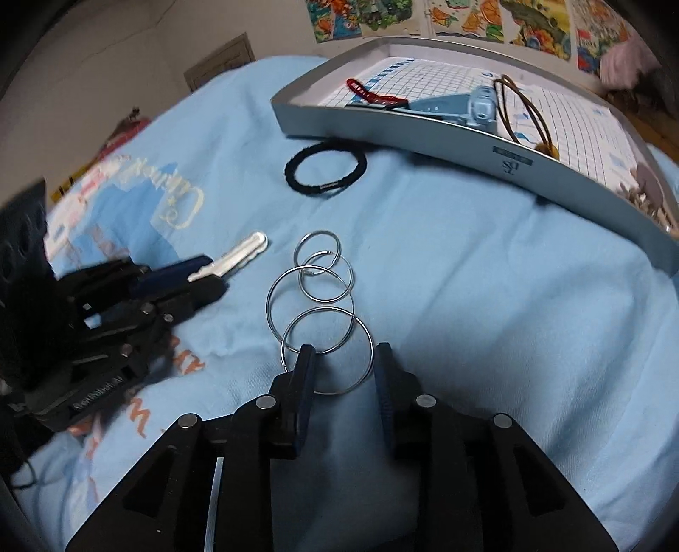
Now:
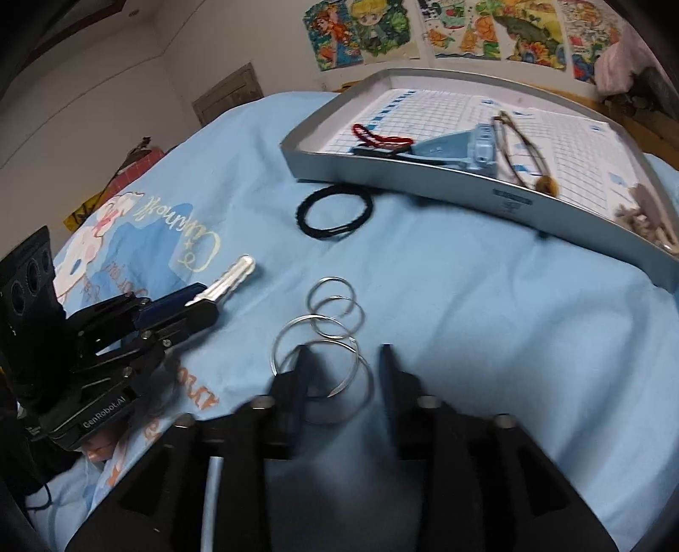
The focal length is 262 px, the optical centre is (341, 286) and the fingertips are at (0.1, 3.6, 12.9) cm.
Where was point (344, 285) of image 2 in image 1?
[332, 240]
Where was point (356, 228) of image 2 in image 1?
[348, 185]
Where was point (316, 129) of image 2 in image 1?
[309, 88]
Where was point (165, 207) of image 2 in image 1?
[152, 168]
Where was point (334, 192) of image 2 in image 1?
[325, 149]
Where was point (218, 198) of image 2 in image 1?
[204, 153]
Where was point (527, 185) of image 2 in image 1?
[527, 147]
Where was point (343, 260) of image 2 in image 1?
[334, 218]
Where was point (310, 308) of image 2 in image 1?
[297, 263]
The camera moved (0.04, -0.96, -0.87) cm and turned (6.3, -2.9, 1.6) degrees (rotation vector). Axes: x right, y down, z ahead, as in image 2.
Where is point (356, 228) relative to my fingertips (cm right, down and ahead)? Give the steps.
Same point in image 1: (348, 185)
Lens distortion: too large to triangulate
Estimated depth ≈ 17.4 cm
Right of the camera = (x - centre x) * depth / focal length = (356 - 341) * 17.4 / 262 = 1.0 cm
Down from the camera = (y - centre y) * depth / focal length = (228 - 286) * 17.4 / 262 = -3.9 cm
From the fingertips = (right, down, depth) - fingertips = (1.0, -3.9, 17.4) - (0.1, 3.6, 12.9) = (0.9, -7.5, 4.5) cm
Is that point where the fingertips would close? no
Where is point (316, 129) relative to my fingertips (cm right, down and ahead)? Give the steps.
Same point in image 1: (309, 88)
Lens distortion: too large to triangulate
Estimated depth ≈ 22.2 cm
Right of the camera ≈ -2.5 cm
Down from the camera ≈ -15.4 cm
From the fingertips = (right, down, depth) - fingertips = (-2.5, -15.4, 22.2) - (0.1, 3.6, 12.9) = (-2.6, -19.0, 9.3) cm
Is that point where the fingertips would close? no
